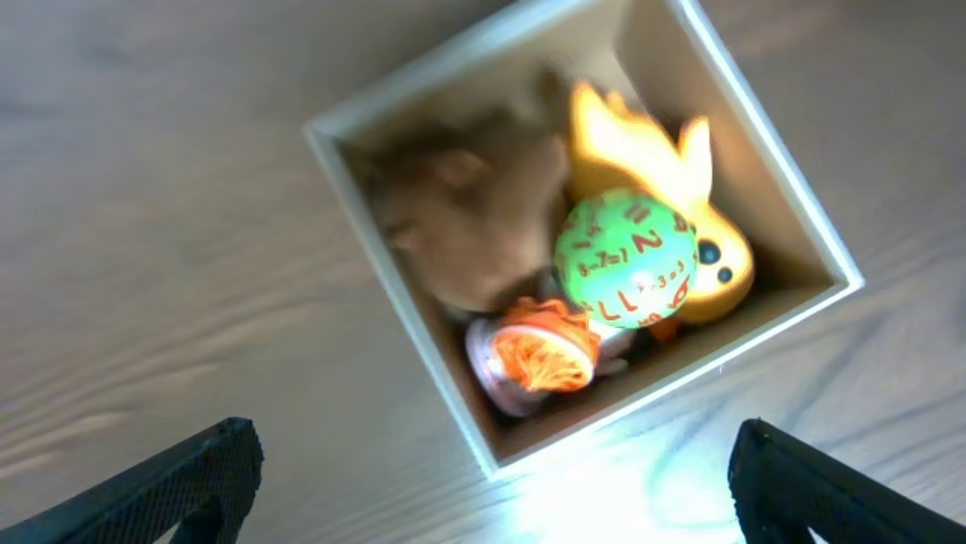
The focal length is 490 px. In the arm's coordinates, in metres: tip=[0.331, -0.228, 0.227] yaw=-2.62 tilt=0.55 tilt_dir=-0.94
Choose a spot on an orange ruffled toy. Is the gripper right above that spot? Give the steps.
Orange ruffled toy: at (542, 351)
Spot straight below the gripper: (502, 367)
Error right in the image ~ 0.018 m
Error up in the image ~ 0.009 m
Image right, in the arm's axes = (cos(yaw), sin(yaw)) = (cos(-2.62), sin(-2.62)) = (-0.867, -0.498)
Image up, in the arm's axes = (-sin(yaw), cos(yaw)) = (0.498, -0.867)
Move = error right * image right + error up * image up = 0.018 * (-0.867, -0.498) + 0.009 * (0.498, -0.867) = (-0.011, -0.017) m
New position = tip + move = (0.331, -0.228) + (-0.011, -0.017) = (0.320, -0.245) m
Distance to move = sqrt((-0.011)**2 + (-0.017)**2) = 0.02025 m
Lined up (within 0.02 m)? 0.02025 >= 0.02, so no
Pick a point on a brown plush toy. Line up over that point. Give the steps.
Brown plush toy: at (470, 213)
Spot straight below the gripper: (502, 367)
Error right in the image ~ -0.018 m
Error up in the image ~ 0.077 m
Image right, in the arm's axes = (cos(yaw), sin(yaw)) = (cos(-2.62), sin(-2.62)) = (-0.867, -0.498)
Image up, in the arm's axes = (-sin(yaw), cos(yaw)) = (0.498, -0.867)
Move = error right * image right + error up * image up = -0.018 * (-0.867, -0.498) + 0.077 * (0.498, -0.867) = (0.054, -0.058) m
New position = tip + move = (0.331, -0.228) + (0.054, -0.058) = (0.385, -0.286) m
Distance to move = sqrt(0.054**2 + (-0.058)**2) = 0.079 m
Lined up to begin with (within 0.02 m)? 0.079 >= 0.02, so no
